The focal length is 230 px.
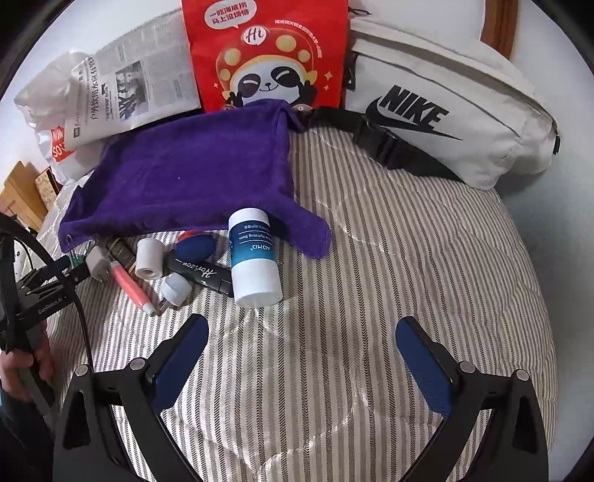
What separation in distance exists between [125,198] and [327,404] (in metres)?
0.344

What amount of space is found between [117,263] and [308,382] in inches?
8.54

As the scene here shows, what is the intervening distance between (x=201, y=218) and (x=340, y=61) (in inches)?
11.31

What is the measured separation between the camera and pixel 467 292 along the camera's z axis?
0.176 meters

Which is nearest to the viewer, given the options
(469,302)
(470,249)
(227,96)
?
(469,302)

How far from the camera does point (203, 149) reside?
0.948 feet

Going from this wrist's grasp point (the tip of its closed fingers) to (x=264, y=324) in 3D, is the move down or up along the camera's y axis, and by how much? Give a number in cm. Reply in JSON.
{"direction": "down", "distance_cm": 2.0}

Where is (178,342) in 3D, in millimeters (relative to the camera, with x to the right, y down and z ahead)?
(-50, 36, 77)

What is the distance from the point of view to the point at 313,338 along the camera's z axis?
16.4 cm

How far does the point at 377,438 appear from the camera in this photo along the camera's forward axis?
0.390ft

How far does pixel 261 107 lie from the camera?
28.7 cm

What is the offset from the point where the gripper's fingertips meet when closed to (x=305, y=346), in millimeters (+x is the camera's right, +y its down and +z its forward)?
(2, 33, 31)

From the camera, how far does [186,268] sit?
18.3 centimetres

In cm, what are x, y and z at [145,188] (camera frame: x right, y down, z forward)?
(-21.6, -8.9, 25.3)

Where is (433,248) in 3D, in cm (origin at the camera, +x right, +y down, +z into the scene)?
(13.2, -0.4, 20.3)

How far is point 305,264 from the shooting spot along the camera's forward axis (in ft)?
0.642

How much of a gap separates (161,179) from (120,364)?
0.236m

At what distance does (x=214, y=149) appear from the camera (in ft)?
0.937

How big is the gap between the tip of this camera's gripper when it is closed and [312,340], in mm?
45

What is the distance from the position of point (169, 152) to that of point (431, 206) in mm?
380

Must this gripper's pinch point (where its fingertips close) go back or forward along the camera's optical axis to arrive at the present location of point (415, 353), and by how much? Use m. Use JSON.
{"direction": "back", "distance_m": 0.046}

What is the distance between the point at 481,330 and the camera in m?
0.156

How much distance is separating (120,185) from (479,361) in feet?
1.641

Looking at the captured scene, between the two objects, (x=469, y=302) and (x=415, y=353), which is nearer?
(x=415, y=353)

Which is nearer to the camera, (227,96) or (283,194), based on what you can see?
(283,194)

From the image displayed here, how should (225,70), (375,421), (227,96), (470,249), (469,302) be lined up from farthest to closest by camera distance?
(227,96), (225,70), (470,249), (469,302), (375,421)

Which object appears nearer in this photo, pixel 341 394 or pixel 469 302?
pixel 341 394
